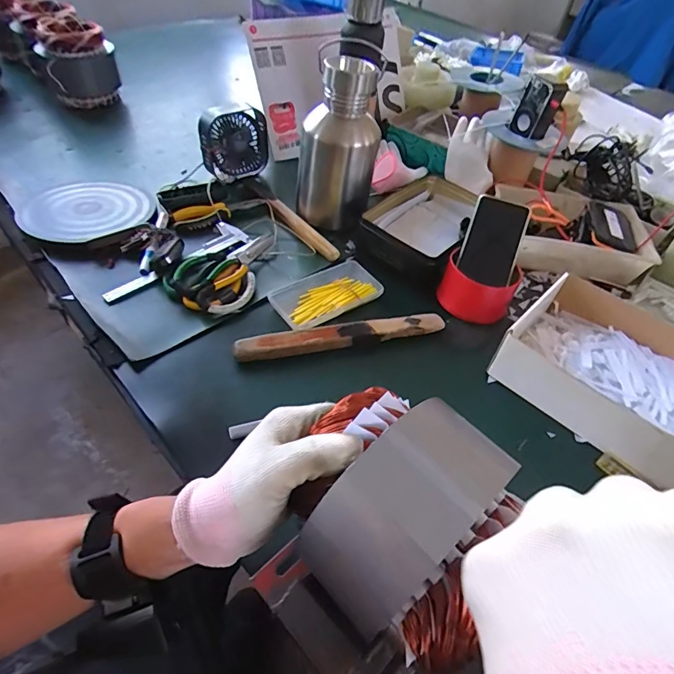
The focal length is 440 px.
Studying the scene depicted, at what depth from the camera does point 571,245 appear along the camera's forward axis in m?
0.704

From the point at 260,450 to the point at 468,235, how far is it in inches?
19.57

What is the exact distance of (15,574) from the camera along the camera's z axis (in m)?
0.298

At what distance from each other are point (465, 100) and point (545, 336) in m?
0.656

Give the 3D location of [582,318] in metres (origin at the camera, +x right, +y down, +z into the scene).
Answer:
(0.348, -0.027, 0.629)

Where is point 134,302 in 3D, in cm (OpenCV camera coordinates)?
(-27.5, -4.7, 60.2)

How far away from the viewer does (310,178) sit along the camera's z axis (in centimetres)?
72.8

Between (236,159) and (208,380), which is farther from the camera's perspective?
(236,159)

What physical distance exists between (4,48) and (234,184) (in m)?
0.675

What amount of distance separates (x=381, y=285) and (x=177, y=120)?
0.669 metres

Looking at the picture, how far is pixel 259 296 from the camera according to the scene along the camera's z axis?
24.29 inches

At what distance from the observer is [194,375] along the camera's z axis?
0.530m

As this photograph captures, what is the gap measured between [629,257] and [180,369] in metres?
0.694

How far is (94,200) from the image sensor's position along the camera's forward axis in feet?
2.368

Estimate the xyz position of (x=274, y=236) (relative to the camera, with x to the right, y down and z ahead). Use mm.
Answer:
(-98, -156, 691)

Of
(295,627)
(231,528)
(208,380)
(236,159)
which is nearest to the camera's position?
(231,528)

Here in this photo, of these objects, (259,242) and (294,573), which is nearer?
(294,573)

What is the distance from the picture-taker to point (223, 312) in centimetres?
59.2

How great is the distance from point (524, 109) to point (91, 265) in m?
0.758

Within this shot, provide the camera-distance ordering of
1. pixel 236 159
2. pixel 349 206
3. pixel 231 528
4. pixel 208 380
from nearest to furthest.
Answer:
pixel 231 528
pixel 208 380
pixel 349 206
pixel 236 159

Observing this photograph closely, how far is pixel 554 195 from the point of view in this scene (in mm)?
822

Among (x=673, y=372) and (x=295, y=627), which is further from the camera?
(x=673, y=372)

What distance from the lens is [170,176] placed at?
82.2 centimetres
